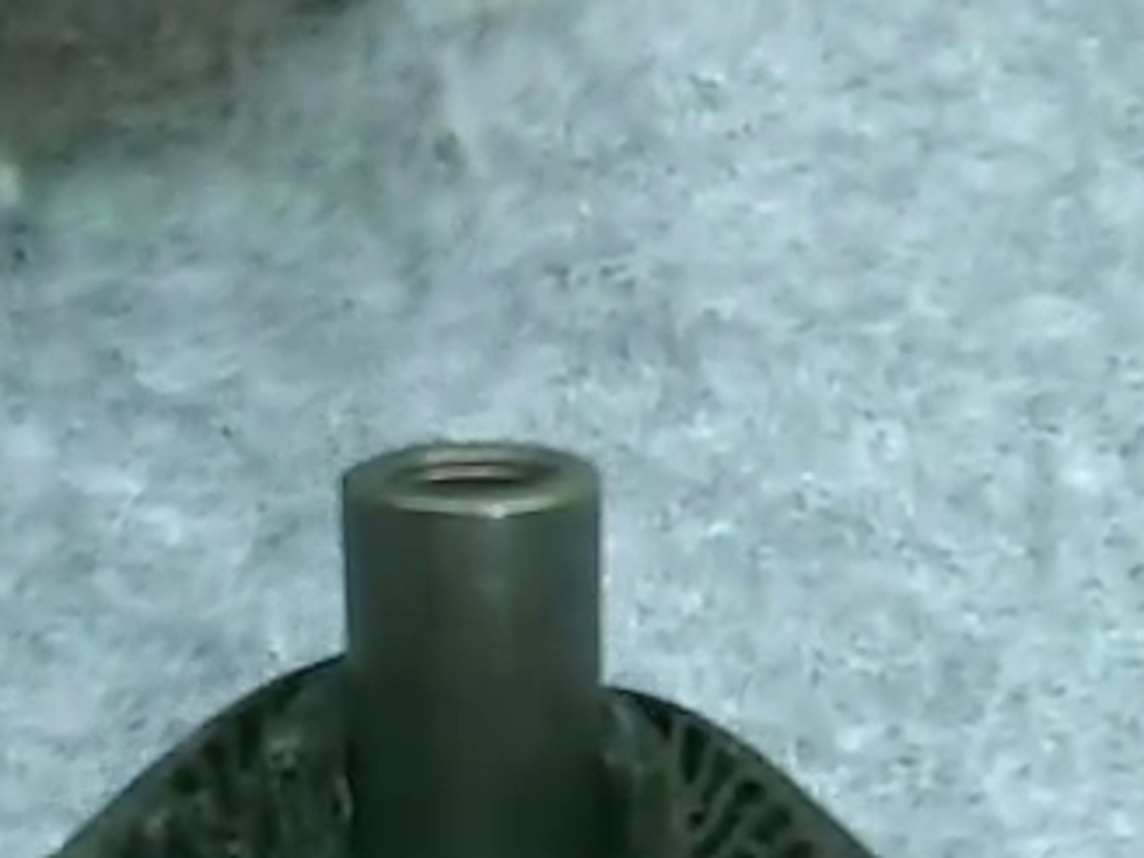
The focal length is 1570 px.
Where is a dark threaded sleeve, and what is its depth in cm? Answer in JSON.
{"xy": [467, 691], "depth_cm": 10.9}
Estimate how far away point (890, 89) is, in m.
0.168
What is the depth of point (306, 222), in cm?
16.8
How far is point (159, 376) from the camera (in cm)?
16.5
